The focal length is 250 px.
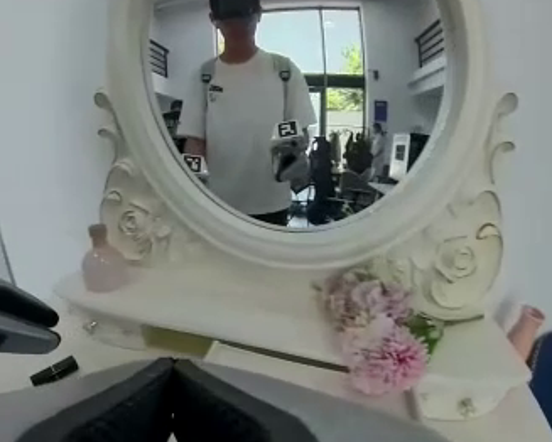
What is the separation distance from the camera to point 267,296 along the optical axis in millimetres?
393

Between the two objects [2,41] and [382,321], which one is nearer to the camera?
[382,321]

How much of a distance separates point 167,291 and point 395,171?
2570mm

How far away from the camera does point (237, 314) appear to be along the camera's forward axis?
1.120 feet

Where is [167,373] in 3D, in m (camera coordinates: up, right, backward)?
(-0.062, -0.039, -0.085)

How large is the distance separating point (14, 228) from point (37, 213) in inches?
6.56

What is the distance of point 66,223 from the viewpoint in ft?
1.476

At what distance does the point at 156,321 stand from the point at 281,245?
20.4 centimetres

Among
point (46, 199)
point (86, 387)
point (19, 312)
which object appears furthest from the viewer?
point (46, 199)

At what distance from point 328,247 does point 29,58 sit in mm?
700

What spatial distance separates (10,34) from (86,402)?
0.777 m

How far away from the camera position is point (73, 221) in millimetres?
445

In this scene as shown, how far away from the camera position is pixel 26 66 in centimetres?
33.5

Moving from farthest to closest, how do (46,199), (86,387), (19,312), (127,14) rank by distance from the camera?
1. (46,199)
2. (127,14)
3. (19,312)
4. (86,387)

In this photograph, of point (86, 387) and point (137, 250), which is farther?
point (137, 250)

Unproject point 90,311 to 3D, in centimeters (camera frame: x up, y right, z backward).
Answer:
(-14.0, -27.1, -30.0)

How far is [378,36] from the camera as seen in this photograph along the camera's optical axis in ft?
11.853

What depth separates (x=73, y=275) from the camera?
349mm

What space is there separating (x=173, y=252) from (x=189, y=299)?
9.1cm

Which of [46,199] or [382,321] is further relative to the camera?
[46,199]

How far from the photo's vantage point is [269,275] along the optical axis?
393mm

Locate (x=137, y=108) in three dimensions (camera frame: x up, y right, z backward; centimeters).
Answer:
(17.7, -19.6, -33.2)

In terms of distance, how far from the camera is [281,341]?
1.000 feet
